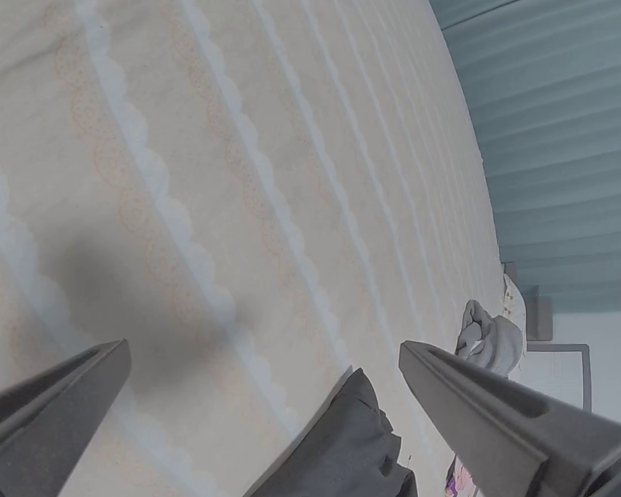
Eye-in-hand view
- Could you tell me how far apart point (248, 422) and point (11, 245) really are?
- 173 mm
- Check whether the distance from the camera to point (395, 29) exceeds 300 mm. Reply YES or NO.
- YES
- Can you tell if point (11, 245) is more than 50 mm away from the camera? Reply YES or NO.
- YES
- For this image, determine the depth of point (256, 69).
- 198 mm
- Report the point-to-point distance between point (440, 269) and point (256, 69).
- 440 mm
- 200 mm — is point (73, 175) closer than that to the camera? Reply YES or NO.
- YES
